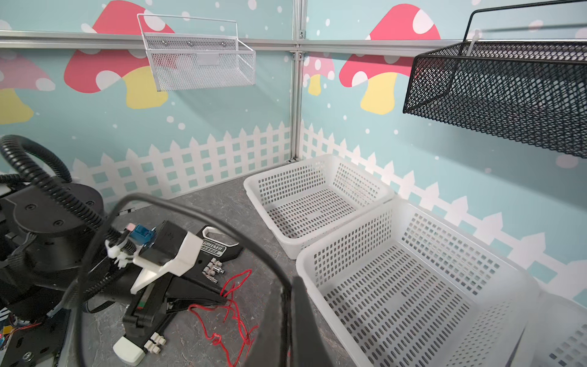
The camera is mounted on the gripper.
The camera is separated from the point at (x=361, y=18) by 557mm.
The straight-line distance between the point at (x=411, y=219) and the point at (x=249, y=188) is 413mm.
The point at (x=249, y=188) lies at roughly 550mm from the camera.
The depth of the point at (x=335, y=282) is 439mm.
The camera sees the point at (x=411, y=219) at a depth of 504mm.
